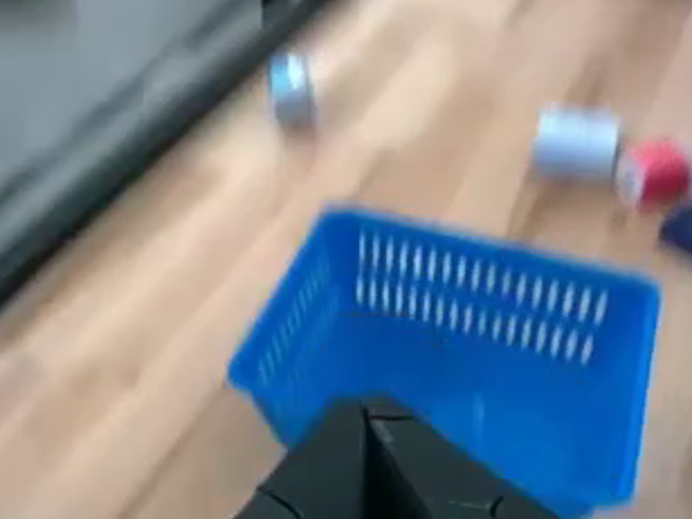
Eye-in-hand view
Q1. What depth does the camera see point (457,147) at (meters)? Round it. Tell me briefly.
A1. From the viewpoint of this photo, point (457,147) is 0.49 meters away.

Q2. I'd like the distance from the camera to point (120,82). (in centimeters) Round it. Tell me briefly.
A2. In this image, the depth of point (120,82) is roughly 213 centimeters.

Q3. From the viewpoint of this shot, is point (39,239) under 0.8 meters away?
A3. Yes

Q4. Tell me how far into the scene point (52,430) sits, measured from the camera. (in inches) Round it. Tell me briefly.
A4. The z-distance from the camera to point (52,430) is 13 inches.

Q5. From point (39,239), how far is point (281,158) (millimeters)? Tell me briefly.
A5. A straight line from point (39,239) to point (281,158) would be 163 millimeters long.

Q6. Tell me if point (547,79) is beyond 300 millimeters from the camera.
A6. Yes

